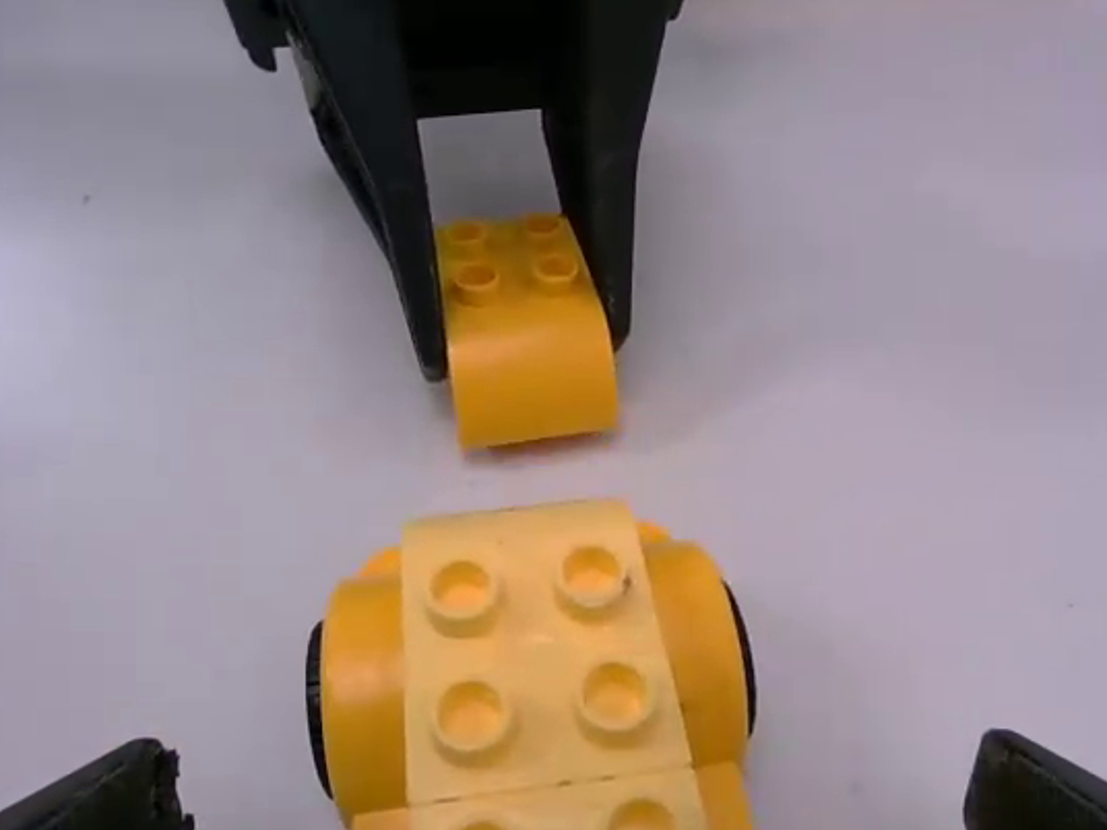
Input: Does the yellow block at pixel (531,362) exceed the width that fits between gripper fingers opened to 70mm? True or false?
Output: False
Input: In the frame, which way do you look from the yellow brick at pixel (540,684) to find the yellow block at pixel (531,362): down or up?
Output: Up
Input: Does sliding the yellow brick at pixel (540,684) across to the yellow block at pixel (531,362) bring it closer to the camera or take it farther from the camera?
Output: Farther
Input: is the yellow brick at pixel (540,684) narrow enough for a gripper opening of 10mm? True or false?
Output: False
